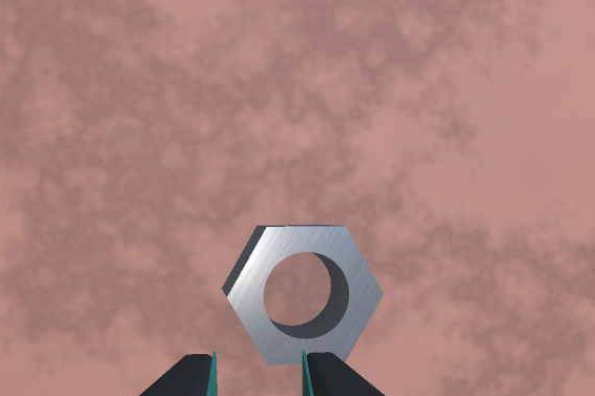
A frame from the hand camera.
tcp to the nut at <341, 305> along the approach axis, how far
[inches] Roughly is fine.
The nut at <341, 305> is 2 in ahead.
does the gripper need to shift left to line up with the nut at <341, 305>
no
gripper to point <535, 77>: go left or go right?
Looks like right.
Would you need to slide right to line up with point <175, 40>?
no
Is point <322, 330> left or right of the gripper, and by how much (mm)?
Just about 18 mm right.
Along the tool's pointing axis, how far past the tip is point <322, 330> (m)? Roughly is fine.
About 0.05 m, forward only.
